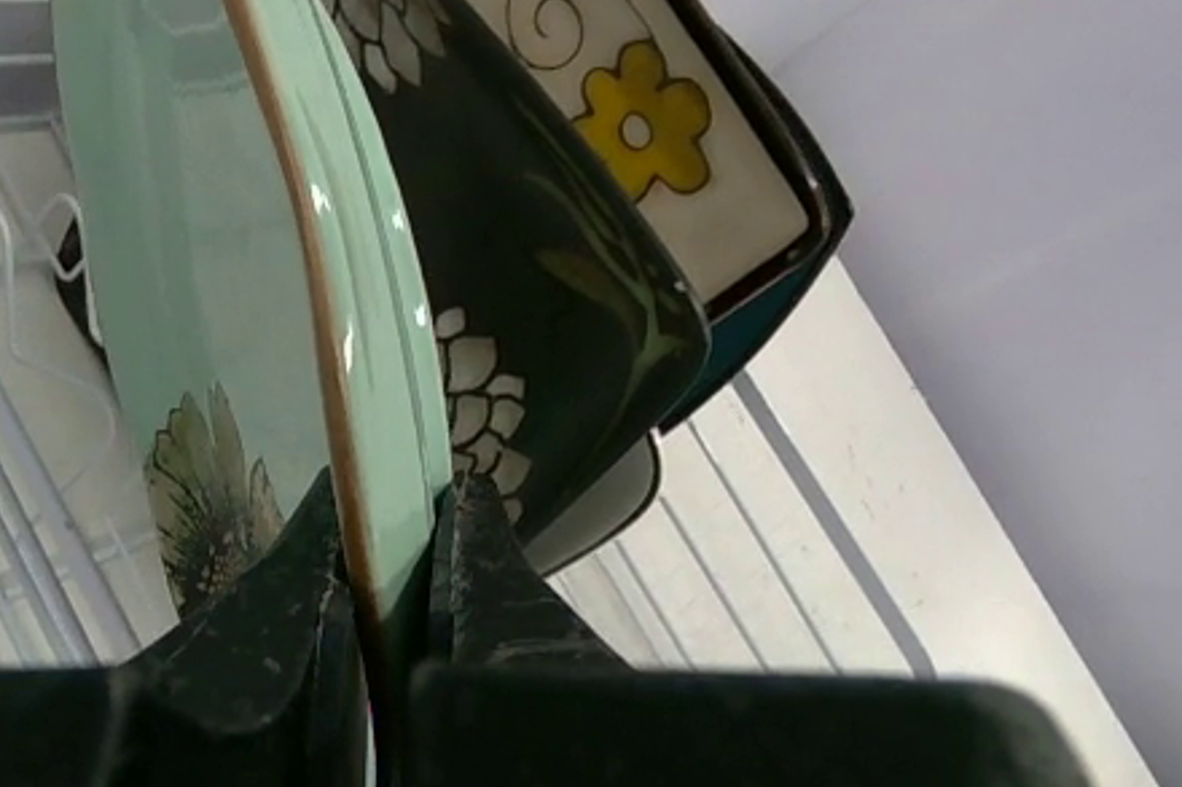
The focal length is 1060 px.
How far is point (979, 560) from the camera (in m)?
0.786
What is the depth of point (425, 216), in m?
0.305
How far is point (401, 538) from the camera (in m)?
0.112
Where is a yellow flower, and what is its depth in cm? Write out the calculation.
Position in the image: (646, 119)
Opposite edges: (609, 71), (700, 187)
Size in the image = √((700 − 609)² + (187 − 71)²) = 147 px
True size ≈ 4.6 cm
Depth = focal length × true size / size in the image = 1060 × 4.6 / 147 = 33.2 cm
